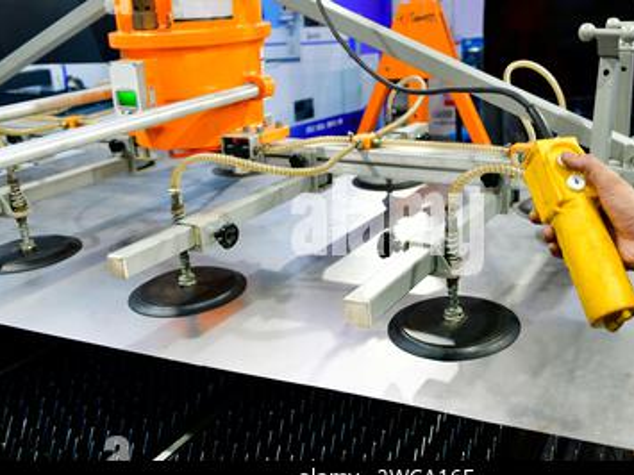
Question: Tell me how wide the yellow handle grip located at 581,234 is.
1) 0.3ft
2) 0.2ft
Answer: 2

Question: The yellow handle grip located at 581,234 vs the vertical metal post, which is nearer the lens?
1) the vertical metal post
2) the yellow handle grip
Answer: 2

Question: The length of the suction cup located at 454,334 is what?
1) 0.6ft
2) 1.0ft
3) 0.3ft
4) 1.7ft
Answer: 1

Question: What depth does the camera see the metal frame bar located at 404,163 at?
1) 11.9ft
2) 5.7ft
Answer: 2

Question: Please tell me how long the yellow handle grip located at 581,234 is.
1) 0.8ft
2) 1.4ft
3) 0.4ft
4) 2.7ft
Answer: 1

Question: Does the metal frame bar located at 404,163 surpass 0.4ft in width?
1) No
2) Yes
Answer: 1

